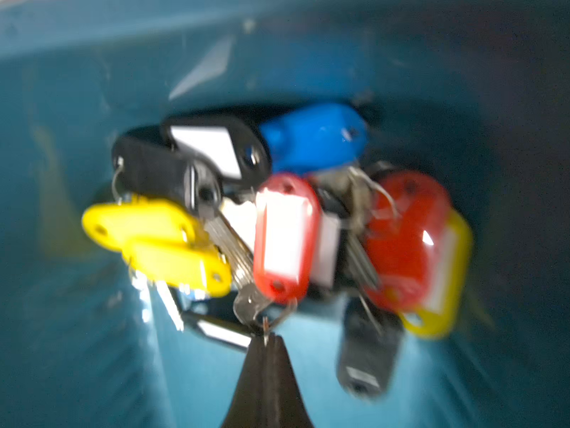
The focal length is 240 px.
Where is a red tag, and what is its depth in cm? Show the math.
Pixel: (288, 207)
Endpoints: (284, 303), (290, 173)
Apparent span = √((290 − 284)² + (303 − 173)²) = 130 px
Physical span ≈ 4.6 cm
Depth = focal length × physical span / apparent span = 240 × 4.6 / 130 = 8.5 cm
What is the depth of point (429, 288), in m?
0.079
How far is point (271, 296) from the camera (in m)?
0.091
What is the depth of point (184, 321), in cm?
11.8
